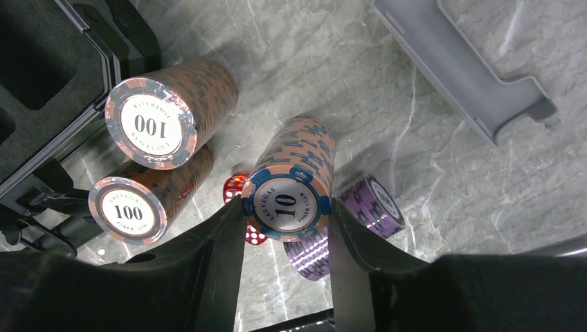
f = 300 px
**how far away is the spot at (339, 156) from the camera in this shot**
approx. 7.6 inches

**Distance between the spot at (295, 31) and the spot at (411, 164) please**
approx. 4.2 inches

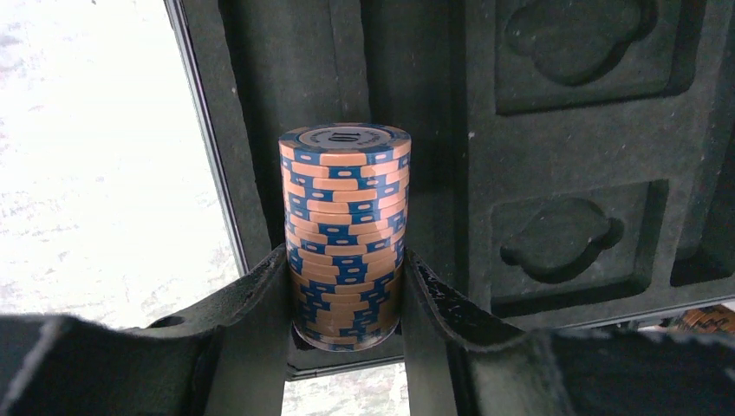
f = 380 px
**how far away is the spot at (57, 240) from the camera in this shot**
approx. 8.3 inches

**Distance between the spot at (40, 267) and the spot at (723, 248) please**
approx. 15.4 inches

